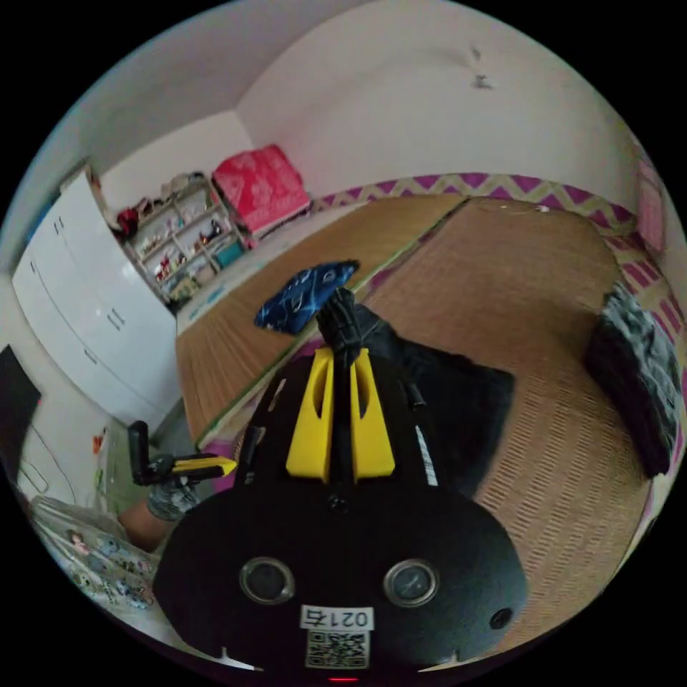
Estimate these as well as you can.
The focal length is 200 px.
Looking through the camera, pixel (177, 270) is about 202.4 centimeters away.
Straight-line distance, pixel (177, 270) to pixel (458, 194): 332.1 centimeters.
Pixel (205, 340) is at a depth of 99.0 centimeters.
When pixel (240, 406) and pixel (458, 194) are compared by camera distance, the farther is pixel (458, 194).
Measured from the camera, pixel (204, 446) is 52.7 centimeters away.
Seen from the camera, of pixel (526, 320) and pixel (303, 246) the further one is pixel (303, 246).
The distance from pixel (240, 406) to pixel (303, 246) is 132.4 centimeters.
